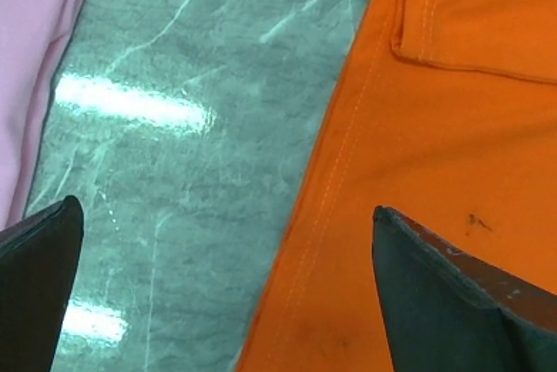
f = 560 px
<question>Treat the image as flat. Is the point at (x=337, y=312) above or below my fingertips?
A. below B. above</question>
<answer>A</answer>
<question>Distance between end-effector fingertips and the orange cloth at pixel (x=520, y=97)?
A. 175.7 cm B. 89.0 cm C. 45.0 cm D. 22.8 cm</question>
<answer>D</answer>
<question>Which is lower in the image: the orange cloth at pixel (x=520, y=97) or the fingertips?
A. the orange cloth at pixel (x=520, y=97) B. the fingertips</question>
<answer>B</answer>
